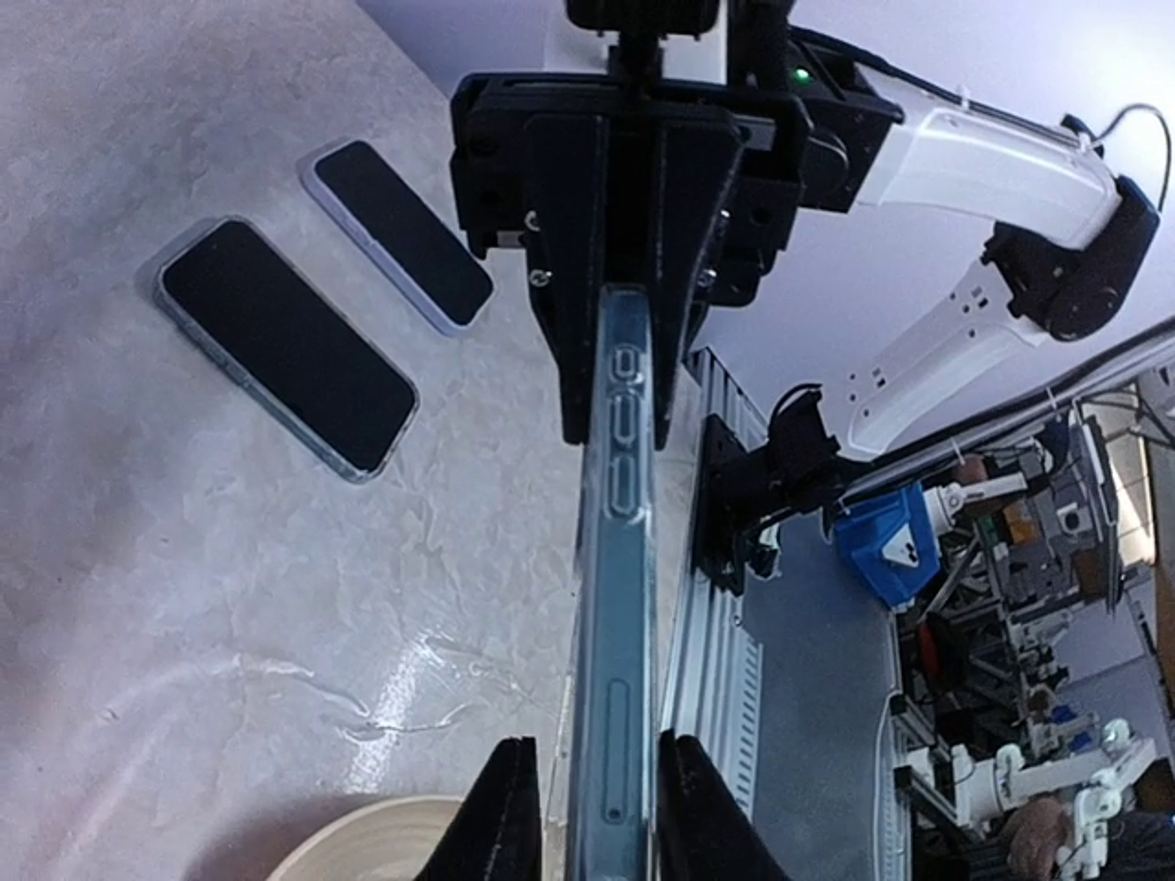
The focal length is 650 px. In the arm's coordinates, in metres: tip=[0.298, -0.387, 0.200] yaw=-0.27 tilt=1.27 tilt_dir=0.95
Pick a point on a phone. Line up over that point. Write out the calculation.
Phone: at (230, 292)
Spot straight below the gripper: (227, 788)
Error right in the picture ≈ -0.069 m
Error up in the picture ≈ 0.211 m
Picture right, in the arm's axes = (cos(yaw), sin(yaw)) = (cos(-0.27), sin(-0.27)) = (0.964, -0.267)
Picture up, in the arm's axes = (-sin(yaw), cos(yaw)) = (0.267, 0.964)
Move = error right × picture right + error up × picture up = -0.069 × (0.964, -0.267) + 0.211 × (0.267, 0.964) = (-0.010, 0.222) m
Goal = tip + move = (0.298, -0.387) + (-0.010, 0.222) = (0.288, -0.165) m
Length of the move = √((-0.010)² + 0.222²) = 0.222 m
Lined up already (within 0.02 m)? 0.222 ≥ 0.02, so no
